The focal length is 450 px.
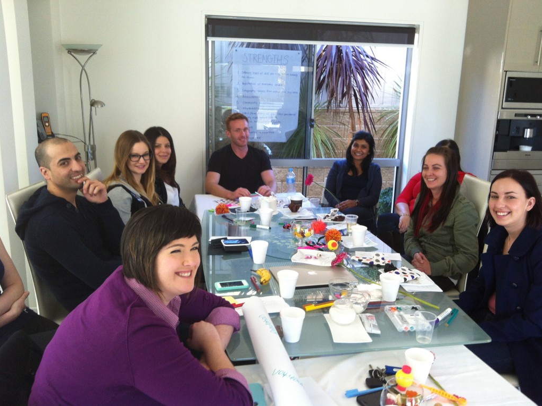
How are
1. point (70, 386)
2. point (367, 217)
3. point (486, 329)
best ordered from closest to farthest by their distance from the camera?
point (70, 386), point (486, 329), point (367, 217)

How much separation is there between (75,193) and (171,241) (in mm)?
1204

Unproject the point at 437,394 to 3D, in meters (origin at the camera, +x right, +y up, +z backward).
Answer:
(0.40, -0.46, -1.10)

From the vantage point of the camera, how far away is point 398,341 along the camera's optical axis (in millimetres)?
1331

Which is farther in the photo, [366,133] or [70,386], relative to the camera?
[366,133]

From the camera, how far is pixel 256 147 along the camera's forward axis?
4149mm

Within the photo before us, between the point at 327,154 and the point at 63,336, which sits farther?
the point at 327,154

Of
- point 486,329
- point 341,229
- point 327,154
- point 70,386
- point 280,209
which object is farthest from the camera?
point 327,154

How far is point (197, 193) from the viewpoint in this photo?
4.20 m

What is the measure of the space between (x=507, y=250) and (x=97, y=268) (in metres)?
1.68

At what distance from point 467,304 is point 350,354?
0.94m

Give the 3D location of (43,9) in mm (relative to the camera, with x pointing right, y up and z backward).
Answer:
(-1730, 1473, -3450)

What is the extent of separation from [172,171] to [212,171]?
47 cm

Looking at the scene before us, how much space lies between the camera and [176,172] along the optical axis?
13.5 feet

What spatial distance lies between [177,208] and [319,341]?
1.88 feet

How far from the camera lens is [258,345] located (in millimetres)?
1182

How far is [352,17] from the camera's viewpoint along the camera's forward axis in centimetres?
398

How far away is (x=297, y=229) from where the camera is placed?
227 cm

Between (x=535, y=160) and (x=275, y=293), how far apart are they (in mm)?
3425

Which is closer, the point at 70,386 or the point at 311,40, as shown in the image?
the point at 70,386

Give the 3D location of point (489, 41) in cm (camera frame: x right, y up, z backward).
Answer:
(185, 137, -385)

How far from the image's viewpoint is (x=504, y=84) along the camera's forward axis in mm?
3751

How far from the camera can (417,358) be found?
3.79 feet
